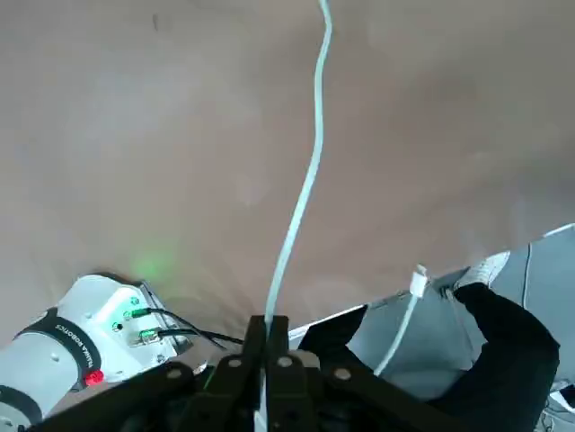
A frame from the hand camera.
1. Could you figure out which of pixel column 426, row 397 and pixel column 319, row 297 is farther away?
pixel column 426, row 397
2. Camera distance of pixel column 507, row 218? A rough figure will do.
48 centimeters
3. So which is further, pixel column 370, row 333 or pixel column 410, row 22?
pixel column 370, row 333
